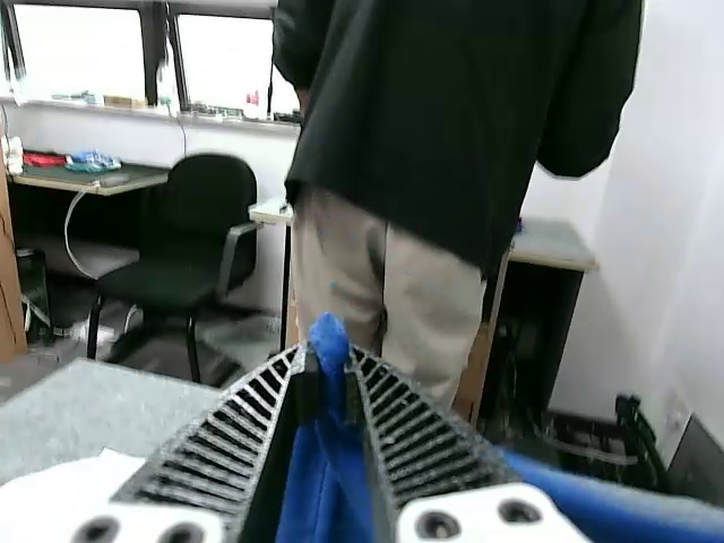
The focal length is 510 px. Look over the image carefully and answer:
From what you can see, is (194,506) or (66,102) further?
(66,102)

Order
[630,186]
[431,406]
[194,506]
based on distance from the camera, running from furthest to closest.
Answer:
[630,186]
[431,406]
[194,506]

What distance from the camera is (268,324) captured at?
2.150m

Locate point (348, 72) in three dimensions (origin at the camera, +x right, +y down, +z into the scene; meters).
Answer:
(0.000, -0.234, 0.627)

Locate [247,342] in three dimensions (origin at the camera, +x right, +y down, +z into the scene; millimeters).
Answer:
(-399, 300, 2011)

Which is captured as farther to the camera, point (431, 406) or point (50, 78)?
point (50, 78)

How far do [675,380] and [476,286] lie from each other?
1.040 metres

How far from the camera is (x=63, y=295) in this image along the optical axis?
2.286 m

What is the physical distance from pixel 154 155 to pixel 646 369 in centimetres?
197.8

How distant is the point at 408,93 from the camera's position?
2.062ft

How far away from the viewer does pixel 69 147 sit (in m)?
2.221

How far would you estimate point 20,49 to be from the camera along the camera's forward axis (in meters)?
2.214

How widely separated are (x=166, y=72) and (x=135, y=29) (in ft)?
0.737

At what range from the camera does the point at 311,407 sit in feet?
0.386

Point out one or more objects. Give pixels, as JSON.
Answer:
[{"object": "blue shirt", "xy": [322, 476]}]

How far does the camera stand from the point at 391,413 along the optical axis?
0.101m

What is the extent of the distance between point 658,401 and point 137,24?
91.39 inches

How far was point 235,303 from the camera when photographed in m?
2.253
